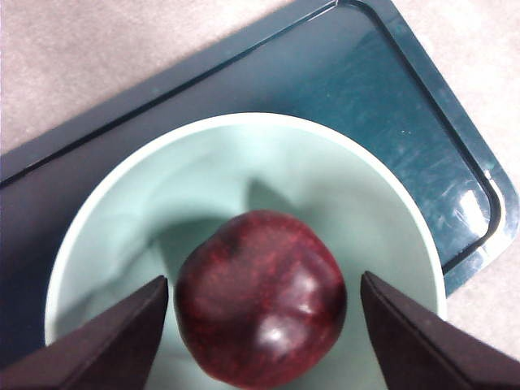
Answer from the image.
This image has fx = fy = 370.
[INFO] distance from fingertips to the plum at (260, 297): 0.016m.
